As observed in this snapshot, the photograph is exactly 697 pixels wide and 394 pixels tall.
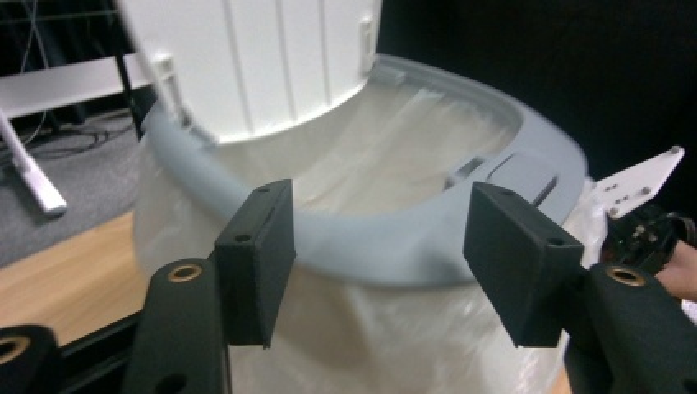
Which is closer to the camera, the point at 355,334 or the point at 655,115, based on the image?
the point at 355,334

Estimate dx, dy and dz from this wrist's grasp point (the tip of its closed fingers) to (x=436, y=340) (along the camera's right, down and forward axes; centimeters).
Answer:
(2.0, 4.0, 0.4)

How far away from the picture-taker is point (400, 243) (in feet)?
0.38

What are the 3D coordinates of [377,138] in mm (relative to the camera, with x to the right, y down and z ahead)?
(23, -48, 291)

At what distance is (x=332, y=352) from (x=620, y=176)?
0.38 metres

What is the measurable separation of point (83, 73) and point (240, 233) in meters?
1.97

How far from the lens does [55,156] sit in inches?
65.15

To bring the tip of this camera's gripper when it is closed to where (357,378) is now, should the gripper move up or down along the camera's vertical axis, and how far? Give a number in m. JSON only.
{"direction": "down", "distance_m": 0.062}

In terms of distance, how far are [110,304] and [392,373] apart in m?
0.36

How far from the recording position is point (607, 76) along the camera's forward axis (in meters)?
0.96

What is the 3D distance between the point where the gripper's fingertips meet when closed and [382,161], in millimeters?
190

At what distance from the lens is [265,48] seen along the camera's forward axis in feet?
0.66

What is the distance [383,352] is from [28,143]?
7.334ft

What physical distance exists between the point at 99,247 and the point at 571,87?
1179mm

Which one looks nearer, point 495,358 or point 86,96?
point 495,358

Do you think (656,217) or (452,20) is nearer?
(656,217)

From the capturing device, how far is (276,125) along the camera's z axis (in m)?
0.23

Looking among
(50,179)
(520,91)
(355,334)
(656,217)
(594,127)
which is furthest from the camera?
(50,179)

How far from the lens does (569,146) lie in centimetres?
18.2

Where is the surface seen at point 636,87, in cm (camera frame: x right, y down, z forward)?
(76.0, -29.0, 93.3)

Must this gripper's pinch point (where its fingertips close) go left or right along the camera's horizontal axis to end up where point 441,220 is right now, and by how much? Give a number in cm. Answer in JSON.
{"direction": "right", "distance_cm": 2.3}

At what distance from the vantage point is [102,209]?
4.586ft

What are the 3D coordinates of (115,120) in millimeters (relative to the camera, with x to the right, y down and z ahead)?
(-1265, -418, 1925)

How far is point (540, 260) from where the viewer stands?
71mm

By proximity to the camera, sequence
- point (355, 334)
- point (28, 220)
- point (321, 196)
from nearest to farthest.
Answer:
point (355, 334), point (321, 196), point (28, 220)

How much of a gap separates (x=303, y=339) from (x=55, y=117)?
85.93 inches

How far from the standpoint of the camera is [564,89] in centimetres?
103.6
